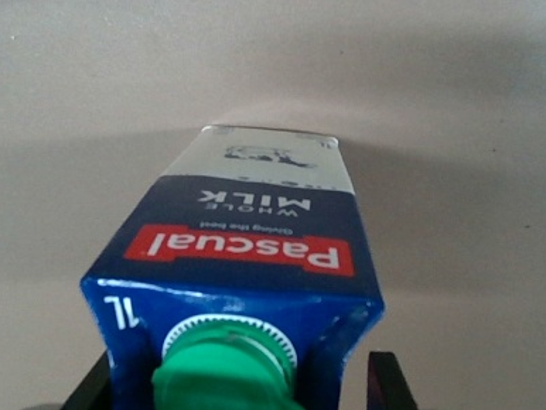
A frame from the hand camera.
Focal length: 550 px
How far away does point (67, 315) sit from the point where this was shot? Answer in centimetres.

34.9 cm

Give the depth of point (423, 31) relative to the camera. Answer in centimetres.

28.5 cm

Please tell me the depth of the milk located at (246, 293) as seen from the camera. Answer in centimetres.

12.3 cm

